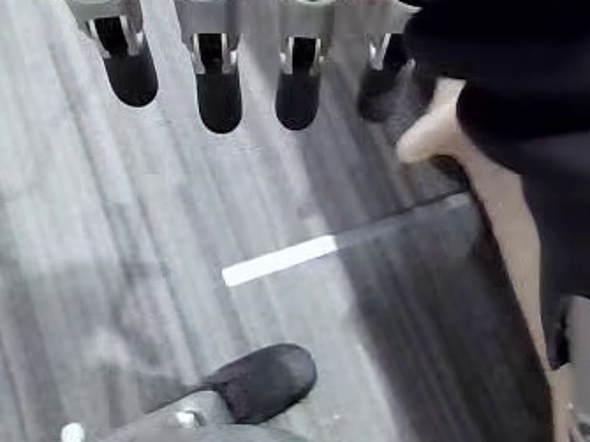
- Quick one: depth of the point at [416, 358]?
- Approximately 60.6 cm.
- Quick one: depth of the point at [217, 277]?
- Approximately 60.7 cm.
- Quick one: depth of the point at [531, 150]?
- Approximately 6.5 cm.
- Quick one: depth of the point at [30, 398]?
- Approximately 56.0 cm.
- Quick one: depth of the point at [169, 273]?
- Approximately 60.3 cm.
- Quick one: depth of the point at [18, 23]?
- Approximately 65.7 cm.
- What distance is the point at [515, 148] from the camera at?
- Approximately 6.7 cm.
